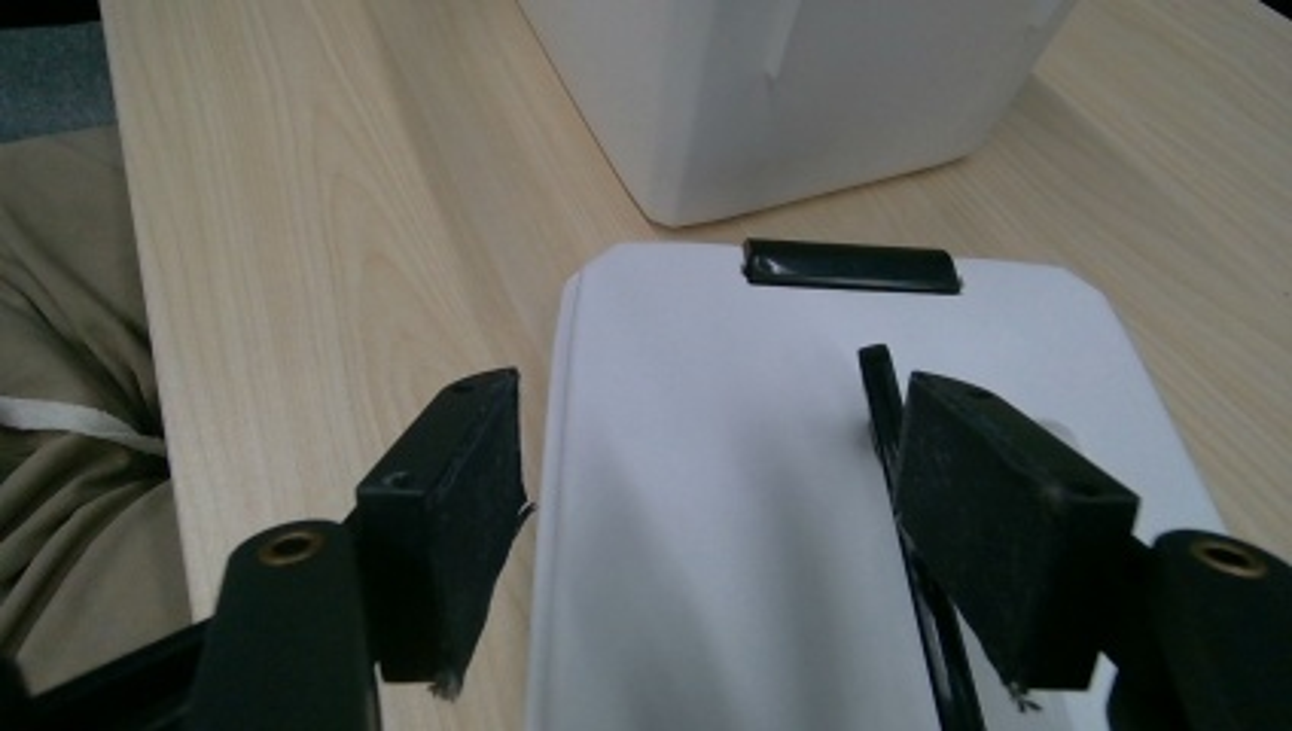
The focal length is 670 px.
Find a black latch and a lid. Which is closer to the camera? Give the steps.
Black latch: pixel (848, 266), depth ≈ 20.3 cm
Lid: pixel (717, 458), depth ≈ 17.0 cm
Comparison: 17.0 < 20.3
Answer: lid
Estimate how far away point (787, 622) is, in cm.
15.0
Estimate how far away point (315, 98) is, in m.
0.268
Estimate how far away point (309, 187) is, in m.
0.243
